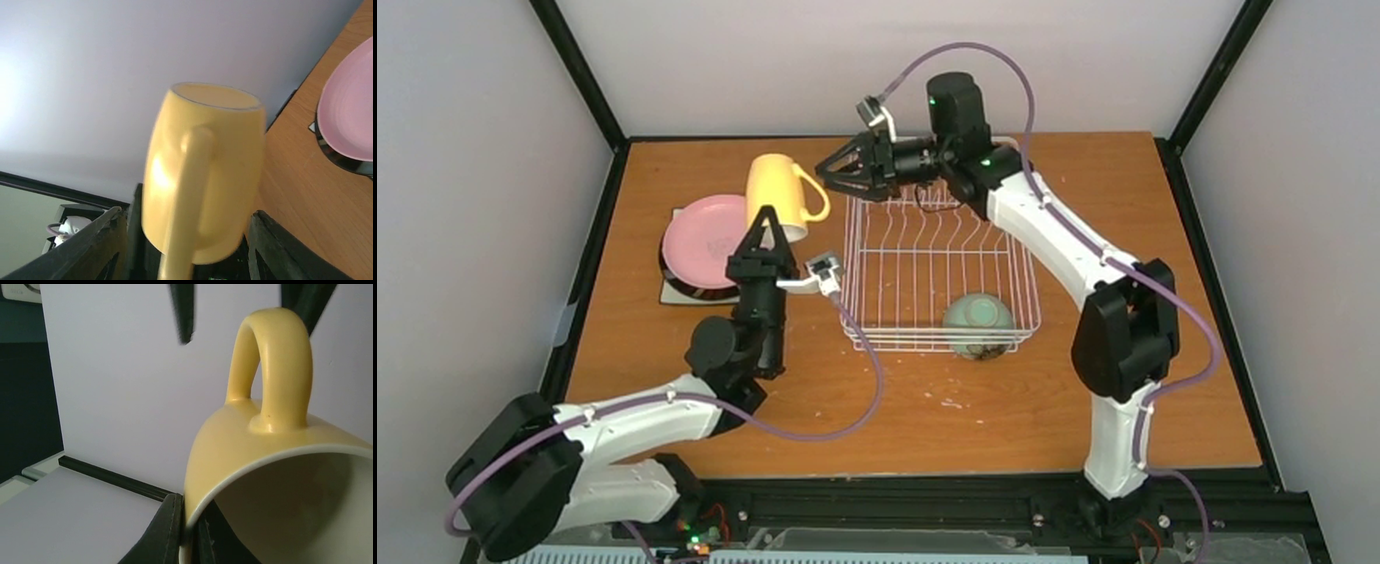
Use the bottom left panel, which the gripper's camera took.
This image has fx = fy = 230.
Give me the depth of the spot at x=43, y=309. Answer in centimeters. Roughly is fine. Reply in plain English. The depth is 60 centimetres.
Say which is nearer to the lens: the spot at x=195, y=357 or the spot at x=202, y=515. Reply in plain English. The closer one is the spot at x=202, y=515.
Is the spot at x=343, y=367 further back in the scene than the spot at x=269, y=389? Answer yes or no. yes
